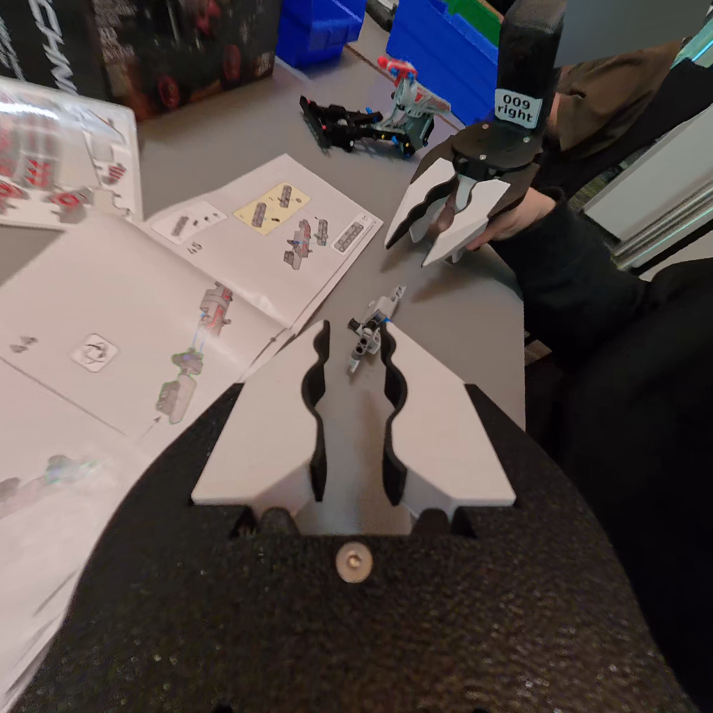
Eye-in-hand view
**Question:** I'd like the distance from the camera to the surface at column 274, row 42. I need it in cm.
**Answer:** About 36.0 centimetres.

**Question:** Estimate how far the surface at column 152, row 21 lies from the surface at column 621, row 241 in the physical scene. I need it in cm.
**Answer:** Around 463.5 centimetres.

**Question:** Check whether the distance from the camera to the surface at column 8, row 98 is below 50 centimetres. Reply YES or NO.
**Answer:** YES

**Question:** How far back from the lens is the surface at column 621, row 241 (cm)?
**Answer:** Looks like 342.2 centimetres.

